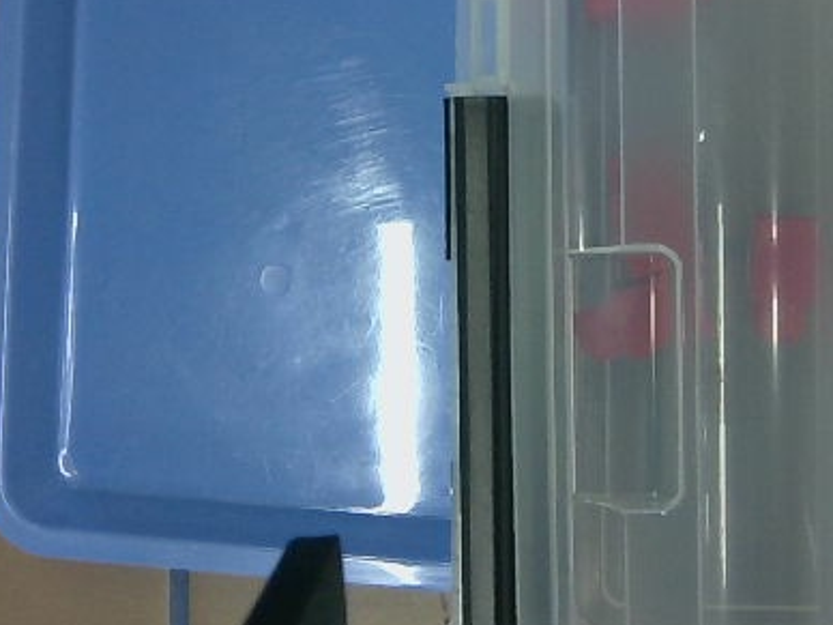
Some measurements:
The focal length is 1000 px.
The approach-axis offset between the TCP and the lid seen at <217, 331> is 32.9cm.
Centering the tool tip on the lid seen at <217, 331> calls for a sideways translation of 18.6cm to the left.
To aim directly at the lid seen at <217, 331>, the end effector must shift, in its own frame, down.
